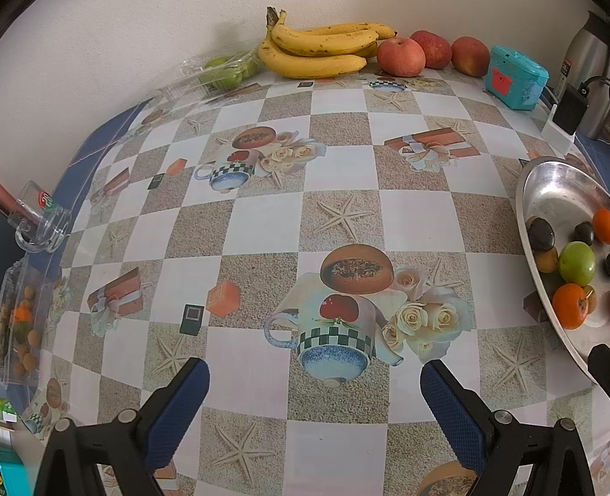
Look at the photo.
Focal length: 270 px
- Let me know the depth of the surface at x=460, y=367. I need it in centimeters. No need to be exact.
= 14
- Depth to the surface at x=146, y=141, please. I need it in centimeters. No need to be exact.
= 35
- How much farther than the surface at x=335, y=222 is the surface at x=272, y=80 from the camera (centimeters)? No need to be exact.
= 16
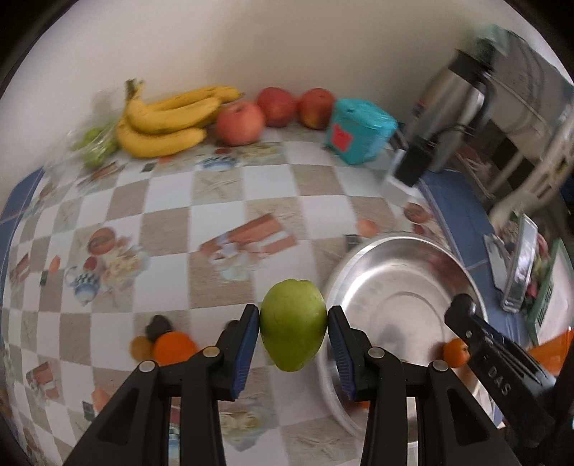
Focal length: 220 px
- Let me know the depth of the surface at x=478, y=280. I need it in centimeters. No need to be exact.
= 25
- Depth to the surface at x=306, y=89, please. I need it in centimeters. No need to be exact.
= 35
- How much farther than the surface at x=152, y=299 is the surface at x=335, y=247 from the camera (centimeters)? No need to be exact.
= 5
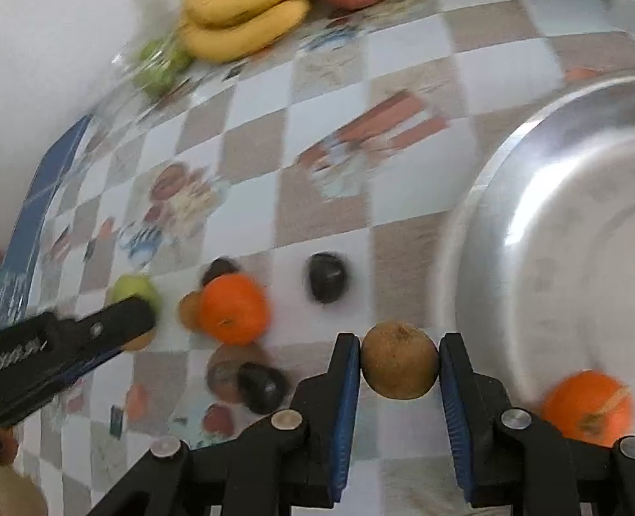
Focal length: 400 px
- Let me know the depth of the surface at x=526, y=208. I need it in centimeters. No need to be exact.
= 17
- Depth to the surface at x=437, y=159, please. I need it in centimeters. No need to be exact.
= 21
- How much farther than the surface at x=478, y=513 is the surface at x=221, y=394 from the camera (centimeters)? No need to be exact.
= 9
